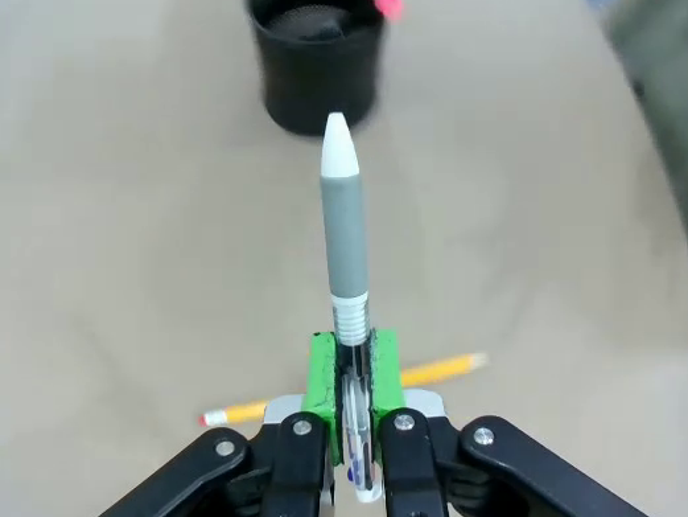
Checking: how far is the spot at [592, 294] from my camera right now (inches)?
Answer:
11.8 inches.
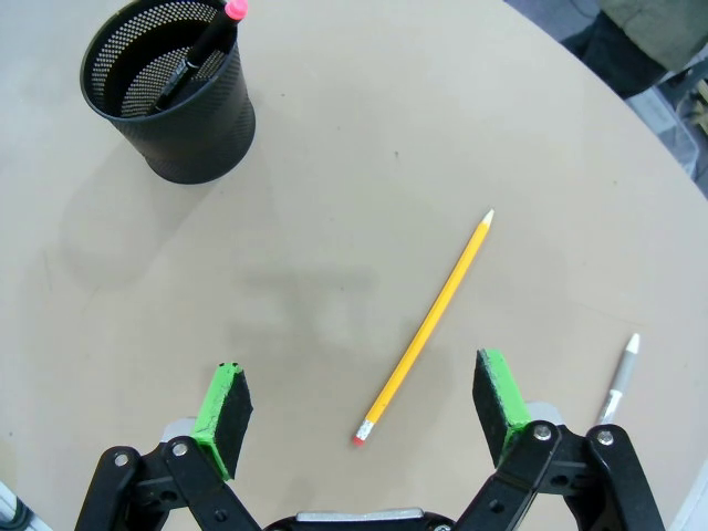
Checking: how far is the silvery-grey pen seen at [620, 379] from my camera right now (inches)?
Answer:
10.5 inches.
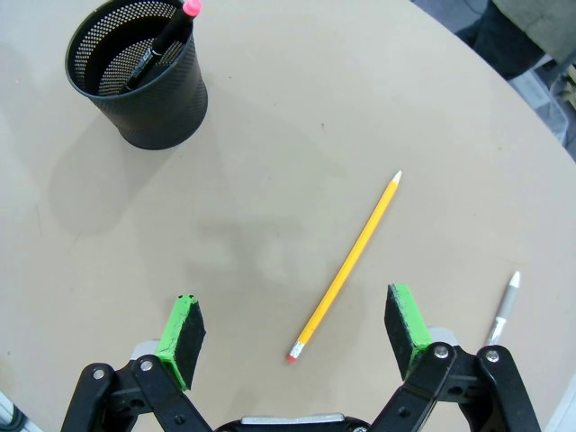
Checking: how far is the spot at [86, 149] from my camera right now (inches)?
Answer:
9.1 inches.
